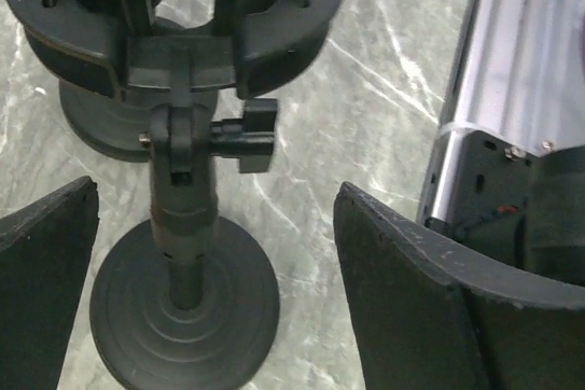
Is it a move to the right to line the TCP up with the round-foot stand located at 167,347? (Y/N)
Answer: N
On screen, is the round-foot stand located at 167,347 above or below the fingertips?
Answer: below
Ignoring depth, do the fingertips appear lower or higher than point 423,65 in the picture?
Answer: lower
